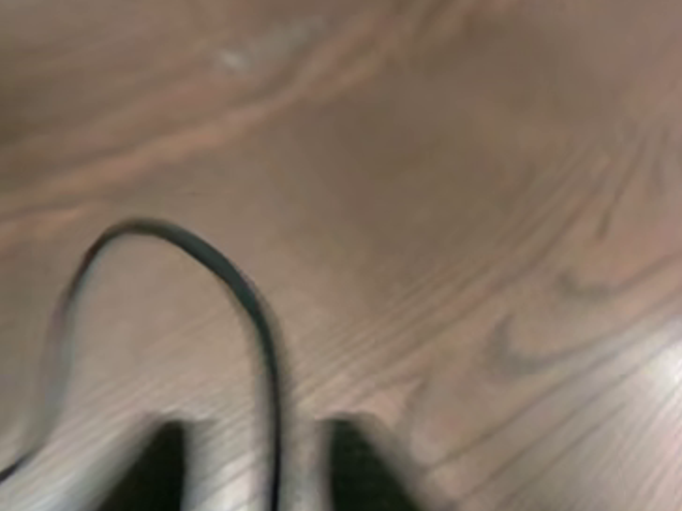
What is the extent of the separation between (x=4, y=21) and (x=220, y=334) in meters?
0.207

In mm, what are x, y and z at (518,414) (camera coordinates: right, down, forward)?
(108, 99, 400)

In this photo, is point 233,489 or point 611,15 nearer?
point 233,489

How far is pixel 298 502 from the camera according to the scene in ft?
1.082

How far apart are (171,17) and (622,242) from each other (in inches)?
13.75

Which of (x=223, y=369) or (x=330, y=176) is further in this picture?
(x=330, y=176)

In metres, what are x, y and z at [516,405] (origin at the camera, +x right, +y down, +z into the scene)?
(0.107, 0.093, 0.401)

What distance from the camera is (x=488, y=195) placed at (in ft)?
1.385

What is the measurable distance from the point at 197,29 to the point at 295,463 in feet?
0.839

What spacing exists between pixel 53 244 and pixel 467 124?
279 millimetres

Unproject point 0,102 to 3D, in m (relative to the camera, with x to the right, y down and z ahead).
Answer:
(-0.178, -0.081, 0.295)

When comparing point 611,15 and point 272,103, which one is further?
point 611,15

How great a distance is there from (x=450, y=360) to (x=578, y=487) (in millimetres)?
118

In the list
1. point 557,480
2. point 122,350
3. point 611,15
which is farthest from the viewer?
point 611,15

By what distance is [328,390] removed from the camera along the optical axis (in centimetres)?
34.8

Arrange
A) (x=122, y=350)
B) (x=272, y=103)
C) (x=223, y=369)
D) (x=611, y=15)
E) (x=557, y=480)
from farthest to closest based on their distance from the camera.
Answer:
(x=611, y=15), (x=557, y=480), (x=272, y=103), (x=223, y=369), (x=122, y=350)

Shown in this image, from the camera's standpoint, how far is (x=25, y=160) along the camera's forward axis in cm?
29.6

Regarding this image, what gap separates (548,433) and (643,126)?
0.253m

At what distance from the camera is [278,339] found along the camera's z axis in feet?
1.115

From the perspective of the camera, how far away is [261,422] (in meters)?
0.328

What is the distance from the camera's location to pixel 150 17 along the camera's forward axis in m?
0.340

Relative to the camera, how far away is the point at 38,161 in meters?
0.299

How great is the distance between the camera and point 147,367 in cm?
30.6
